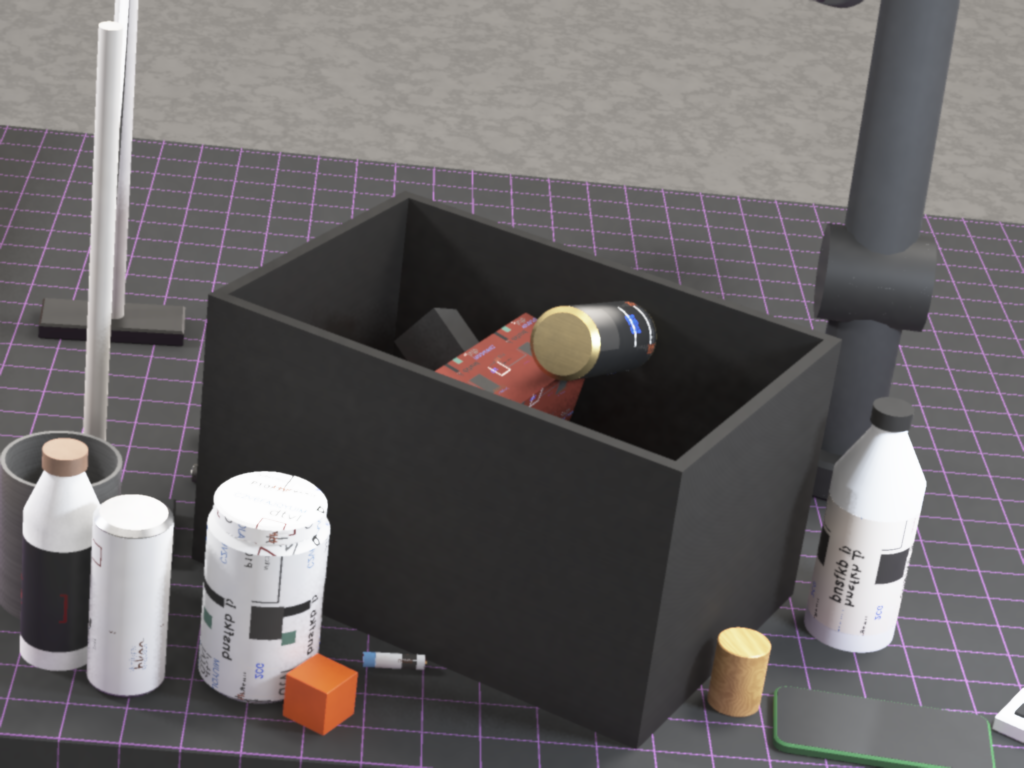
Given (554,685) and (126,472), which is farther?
(126,472)

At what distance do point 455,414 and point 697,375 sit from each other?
26.2cm

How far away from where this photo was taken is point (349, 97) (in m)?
4.914

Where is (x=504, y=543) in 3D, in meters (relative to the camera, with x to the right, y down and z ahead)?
(-0.005, 0.109, 1.709)

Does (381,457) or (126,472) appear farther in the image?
(126,472)

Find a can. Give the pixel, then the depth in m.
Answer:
[129, 595], 1.657 m

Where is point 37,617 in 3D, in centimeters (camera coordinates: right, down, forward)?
(-32.4, 15.9, 170.2)

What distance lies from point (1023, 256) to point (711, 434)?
997 mm

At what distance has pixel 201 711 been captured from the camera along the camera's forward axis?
169.6 centimetres

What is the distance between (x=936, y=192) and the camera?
4.816 metres

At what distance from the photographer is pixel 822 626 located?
1.858 m

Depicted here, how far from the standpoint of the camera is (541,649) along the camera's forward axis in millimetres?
1725

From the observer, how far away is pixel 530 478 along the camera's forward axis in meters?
1.678

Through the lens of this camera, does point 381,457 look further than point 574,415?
No

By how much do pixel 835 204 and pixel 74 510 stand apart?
319.4cm

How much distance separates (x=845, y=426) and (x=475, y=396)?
473 mm

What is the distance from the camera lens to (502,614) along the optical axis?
173.2cm

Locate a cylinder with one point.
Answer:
(738,672)

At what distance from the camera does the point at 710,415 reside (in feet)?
6.196
